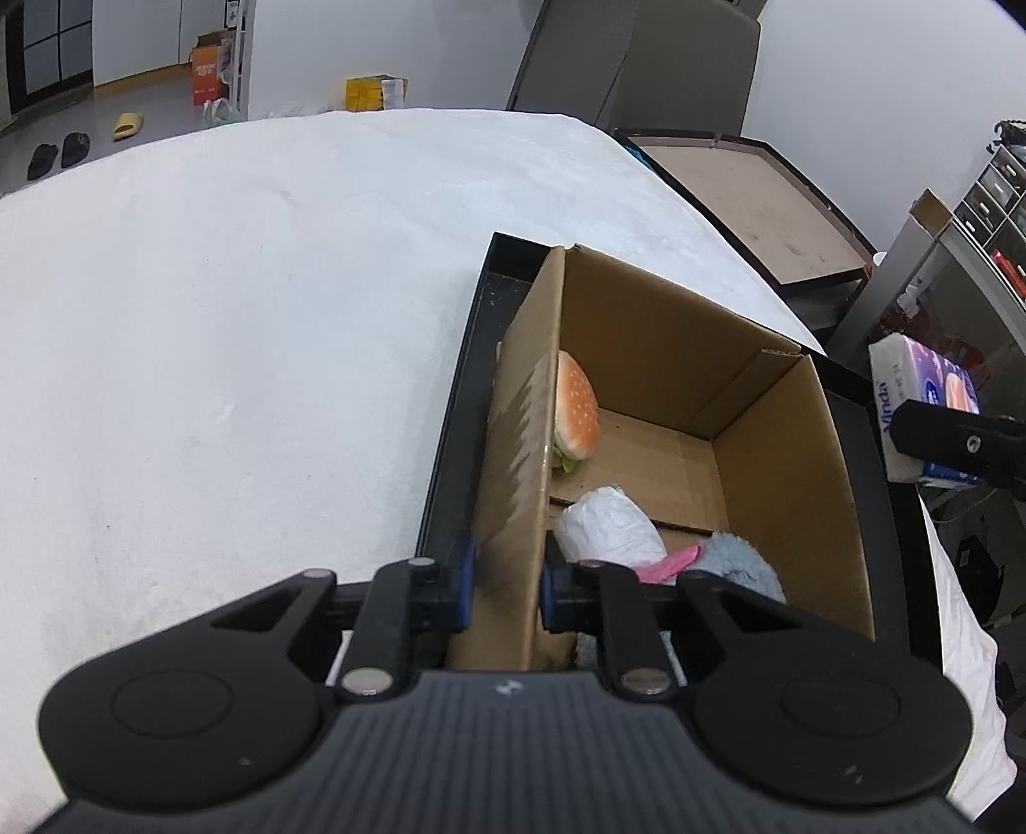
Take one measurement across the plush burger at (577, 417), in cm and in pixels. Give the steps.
Physical size ≈ 5.0 cm
Edges: (574, 470), (580, 367)
Size in the image = √((580 - 574)² + (470 - 367)²) = 103 px
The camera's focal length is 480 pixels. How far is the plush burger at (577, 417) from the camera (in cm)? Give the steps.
Distance = focal length · physical size / size in the image = 480 · 5.0 / 103 = 23.3 cm
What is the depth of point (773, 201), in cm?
63.4
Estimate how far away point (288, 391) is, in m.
0.239
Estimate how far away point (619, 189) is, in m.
0.481
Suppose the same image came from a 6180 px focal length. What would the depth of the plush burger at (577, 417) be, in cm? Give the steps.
Distance = focal length · physical size / size in the image = 6180 · 5.0 / 103 = 300.0 cm
